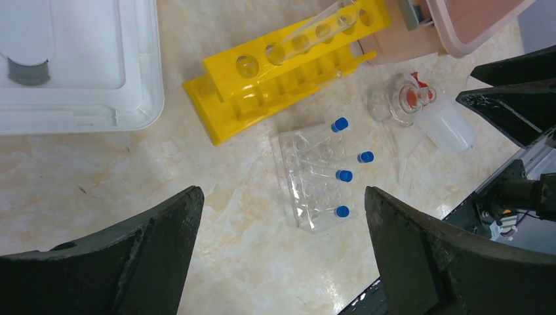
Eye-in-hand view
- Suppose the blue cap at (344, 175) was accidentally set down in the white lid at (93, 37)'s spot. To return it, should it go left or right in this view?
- right
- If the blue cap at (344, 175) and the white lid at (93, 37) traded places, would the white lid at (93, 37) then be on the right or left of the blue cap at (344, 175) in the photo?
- right
